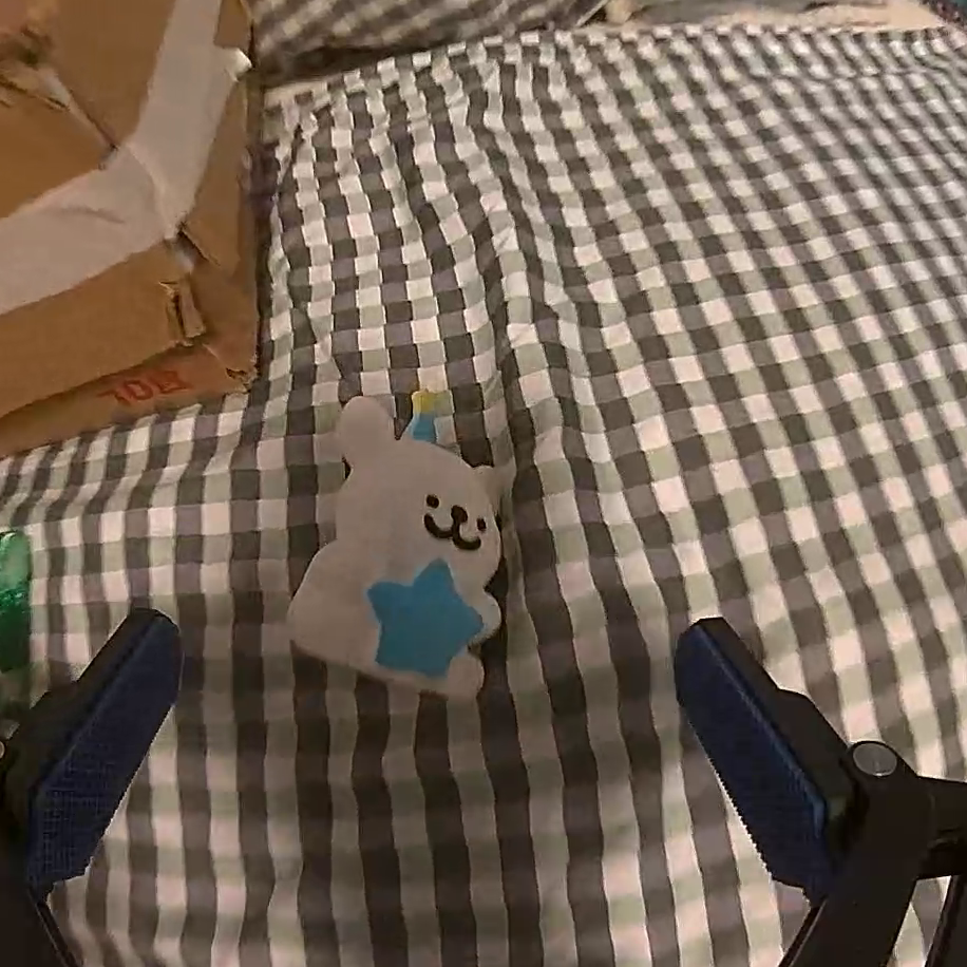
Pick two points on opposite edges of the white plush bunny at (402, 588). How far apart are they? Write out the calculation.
Physical size ~ 6.3 cm
Opposite edges: (379, 677), (439, 447)
Size in pixels = sqrt((439 - 379)**2 + (677 - 447)**2) = 238 px
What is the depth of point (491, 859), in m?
0.14
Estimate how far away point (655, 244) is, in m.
0.23
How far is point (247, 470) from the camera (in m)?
0.21
